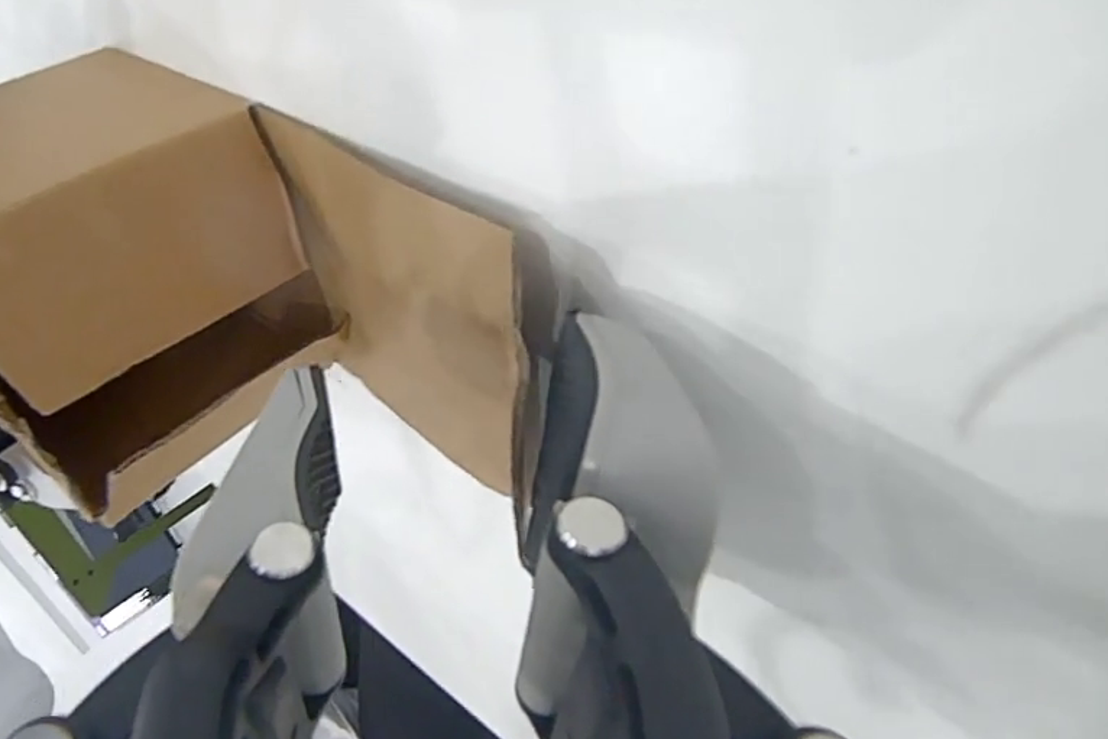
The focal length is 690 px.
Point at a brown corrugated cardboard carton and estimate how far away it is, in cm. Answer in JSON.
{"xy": [116, 242], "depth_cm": 14.2}
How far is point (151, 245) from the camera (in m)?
0.15
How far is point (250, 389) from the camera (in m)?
0.17
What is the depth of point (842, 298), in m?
0.08
